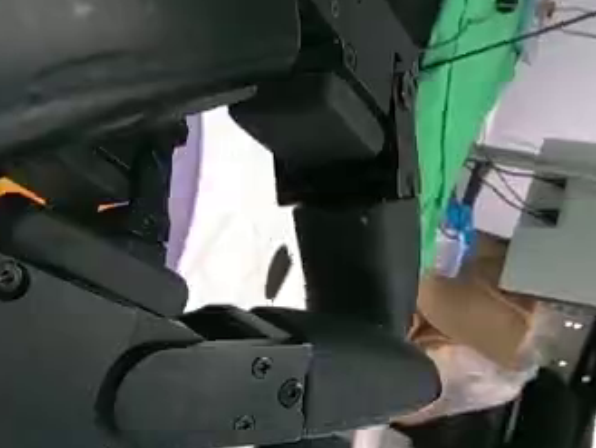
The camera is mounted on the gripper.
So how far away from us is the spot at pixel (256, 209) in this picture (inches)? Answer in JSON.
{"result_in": 24.5}

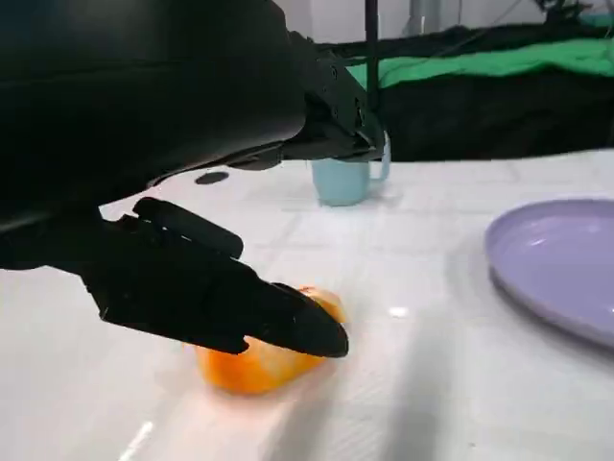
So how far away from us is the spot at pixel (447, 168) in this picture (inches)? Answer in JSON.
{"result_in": 21.8}

